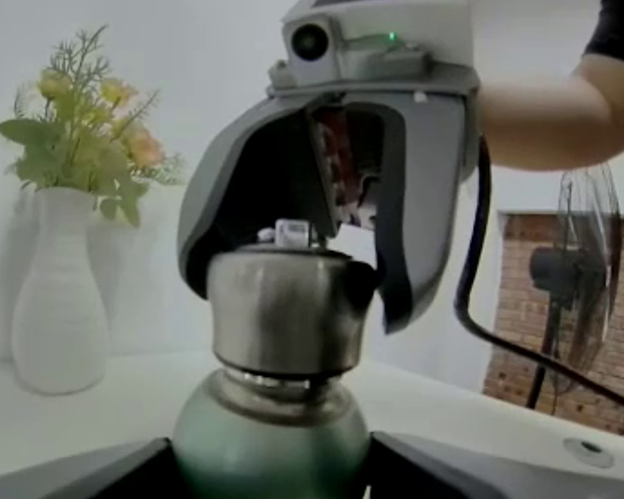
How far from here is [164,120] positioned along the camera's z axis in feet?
1.218

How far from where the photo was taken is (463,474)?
0.062 meters

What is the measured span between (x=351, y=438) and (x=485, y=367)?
1.714 m

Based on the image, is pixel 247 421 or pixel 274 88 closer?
pixel 247 421

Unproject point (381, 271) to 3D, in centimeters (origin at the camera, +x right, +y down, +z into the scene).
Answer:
(1.7, 0.5, 6.9)

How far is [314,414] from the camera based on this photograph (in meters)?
0.078

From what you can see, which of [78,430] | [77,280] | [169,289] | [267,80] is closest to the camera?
[78,430]

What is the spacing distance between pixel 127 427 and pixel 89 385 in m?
0.088

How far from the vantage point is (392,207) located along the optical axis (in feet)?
0.248

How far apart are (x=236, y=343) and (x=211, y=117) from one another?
0.454 metres

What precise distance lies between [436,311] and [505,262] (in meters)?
0.617

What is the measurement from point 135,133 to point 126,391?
0.912 ft

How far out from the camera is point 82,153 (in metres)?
0.207

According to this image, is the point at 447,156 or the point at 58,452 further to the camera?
the point at 58,452

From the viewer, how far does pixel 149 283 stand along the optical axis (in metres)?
0.352

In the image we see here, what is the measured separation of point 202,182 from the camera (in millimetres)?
108

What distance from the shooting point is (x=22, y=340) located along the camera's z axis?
6.23 inches

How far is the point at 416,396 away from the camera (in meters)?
0.339

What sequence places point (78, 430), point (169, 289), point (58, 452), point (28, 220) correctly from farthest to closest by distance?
point (169, 289) > point (28, 220) > point (78, 430) > point (58, 452)

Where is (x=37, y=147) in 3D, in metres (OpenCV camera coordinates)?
(-0.222, -0.101, 0.161)

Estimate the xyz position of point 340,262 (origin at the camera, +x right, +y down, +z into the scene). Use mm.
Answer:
(8, 4, 83)

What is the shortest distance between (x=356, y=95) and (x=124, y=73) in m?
0.398

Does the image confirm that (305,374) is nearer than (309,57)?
Yes
